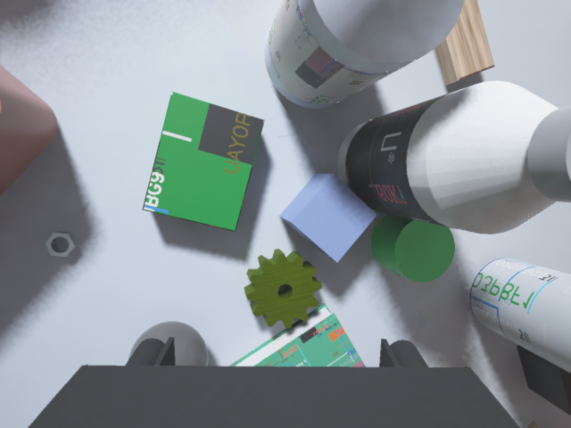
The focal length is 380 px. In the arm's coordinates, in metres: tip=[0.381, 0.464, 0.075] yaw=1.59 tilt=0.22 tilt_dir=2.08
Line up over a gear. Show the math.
Gear: at (286, 298)
Spot straight below the gripper: (255, 296)
Error right in the image: about 0.019 m
Error up in the image: about -0.002 m
Image right, in the arm's axes = (cos(yaw), sin(yaw)) = (cos(1.59), sin(1.59)) = (-0.019, 1.000)
Image up, in the arm's axes = (-sin(yaw), cos(yaw)) = (-1.000, -0.019)
Move = error right * image right + error up * image up = 0.019 * (-0.019, 1.000) + (-0.002) * (-1.000, -0.019) = (0.002, 0.019) m
Target = tip + move = (0.381, 0.464) + (0.002, 0.019) = (0.383, 0.483) m
Length of the move = sqrt(0.002^2 + 0.019^2) = 0.019 m
Lined up before moving (within 0.02 m)? 0.019 < 0.02, so yes
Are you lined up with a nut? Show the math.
Nut: at (54, 248)
Spot straight below the gripper: (255, 296)
Error right in the image: about -0.109 m
Error up in the image: about 0.029 m
Image right, in the arm's axes = (cos(yaw), sin(yaw)) = (cos(1.59), sin(1.59)) = (-0.019, 1.000)
Image up, in the arm's axes = (-sin(yaw), cos(yaw)) = (-1.000, -0.019)
Move = error right * image right + error up * image up = -0.109 * (-0.019, 1.000) + 0.029 * (-1.000, -0.019) = (-0.027, -0.110) m
Target = tip + move = (0.381, 0.464) + (-0.027, -0.110) = (0.354, 0.354) m
Length of the move = sqrt((-0.027)^2 + (-0.110)^2) = 0.113 m
Lined up (within 0.02 m)? 0.113 >= 0.02, so no
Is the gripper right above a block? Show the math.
Block: at (328, 215)
Spot straight below the gripper: (255, 296)
Error right in the image: about 0.038 m
Error up in the image: about 0.050 m
Image right, in the arm's axes = (cos(yaw), sin(yaw)) = (cos(1.59), sin(1.59)) = (-0.019, 1.000)
Image up, in the arm's axes = (-sin(yaw), cos(yaw)) = (-1.000, -0.019)
Move = error right * image right + error up * image up = 0.038 * (-0.019, 1.000) + 0.050 * (-1.000, -0.019) = (-0.051, 0.037) m
Target = tip + move = (0.381, 0.464) + (-0.051, 0.037) = (0.330, 0.501) m
Length of the move = sqrt((-0.051)^2 + 0.037^2) = 0.063 m
Lined up (within 0.02 m)? 0.063 >= 0.02, so no
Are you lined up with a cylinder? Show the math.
Cylinder: at (413, 248)
Spot straight below the gripper: (255, 296)
Error right in the image: about 0.092 m
Error up in the image: about 0.030 m
Image right, in the arm's axes = (cos(yaw), sin(yaw)) = (cos(1.59), sin(1.59)) = (-0.019, 1.000)
Image up, in the arm's axes = (-sin(yaw), cos(yaw)) = (-1.000, -0.019)
Move = error right * image right + error up * image up = 0.092 * (-0.019, 1.000) + 0.030 * (-1.000, -0.019) = (-0.032, 0.091) m
Target = tip + move = (0.381, 0.464) + (-0.032, 0.091) = (0.349, 0.555) m
Length of the move = sqrt((-0.032)^2 + 0.091^2) = 0.096 m
Lined up (within 0.02 m)? 0.096 >= 0.02, so no
